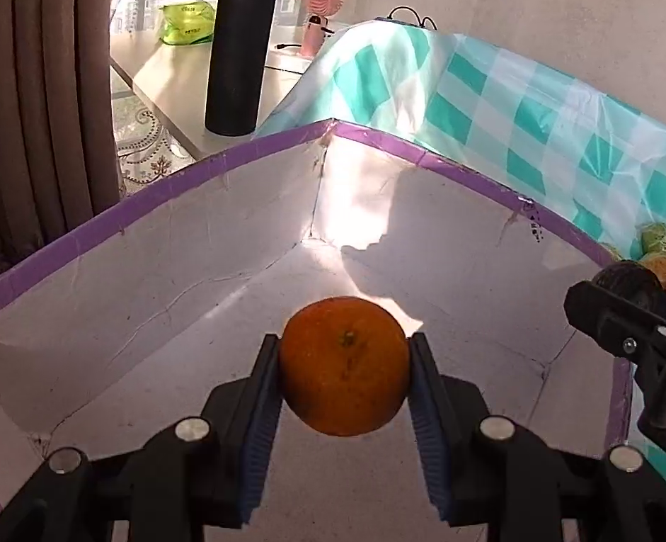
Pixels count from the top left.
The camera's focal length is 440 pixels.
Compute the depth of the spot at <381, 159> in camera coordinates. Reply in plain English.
The spot at <381, 159> lies at roughly 0.321 m from the camera.
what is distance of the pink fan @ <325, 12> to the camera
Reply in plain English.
The camera is separated from the pink fan @ <325, 12> by 0.742 m.
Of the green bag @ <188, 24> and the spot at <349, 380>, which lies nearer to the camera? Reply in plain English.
In the comparison between the green bag @ <188, 24> and the spot at <349, 380>, the closer to the camera is the spot at <349, 380>.
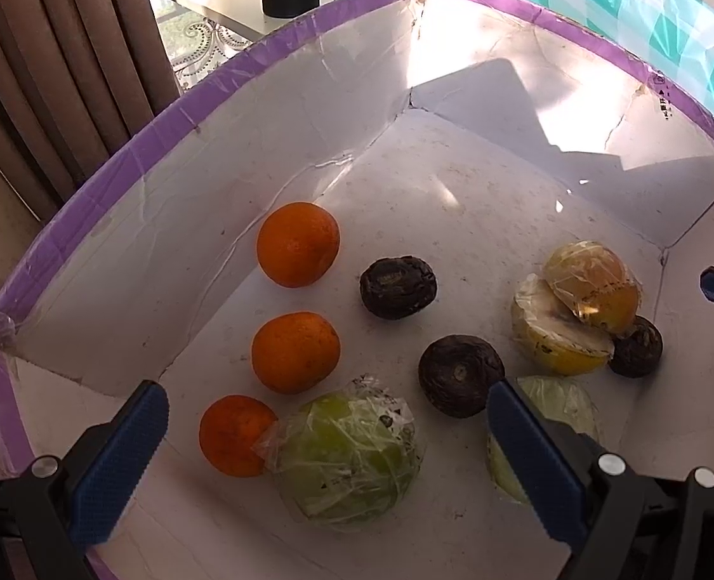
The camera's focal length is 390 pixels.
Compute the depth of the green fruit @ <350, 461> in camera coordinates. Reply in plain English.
The green fruit @ <350, 461> lies at roughly 0.132 m from the camera.
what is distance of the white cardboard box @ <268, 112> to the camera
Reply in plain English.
The camera is separated from the white cardboard box @ <268, 112> by 0.164 m.
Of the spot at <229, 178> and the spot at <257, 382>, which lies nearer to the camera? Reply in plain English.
In the comparison between the spot at <229, 178> and the spot at <257, 382>, the closer to the camera is the spot at <229, 178>.
